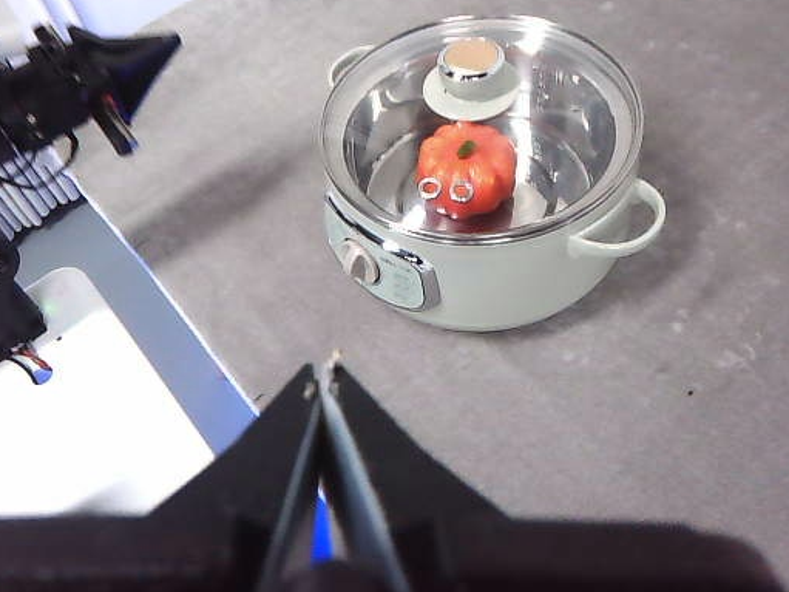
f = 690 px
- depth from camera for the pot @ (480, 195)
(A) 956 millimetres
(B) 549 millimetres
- B
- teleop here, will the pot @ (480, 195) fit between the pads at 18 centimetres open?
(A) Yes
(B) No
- B
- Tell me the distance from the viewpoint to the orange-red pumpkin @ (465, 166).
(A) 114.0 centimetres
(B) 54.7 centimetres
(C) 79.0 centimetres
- B
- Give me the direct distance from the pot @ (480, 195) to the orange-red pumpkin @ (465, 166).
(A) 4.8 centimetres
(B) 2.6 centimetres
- B
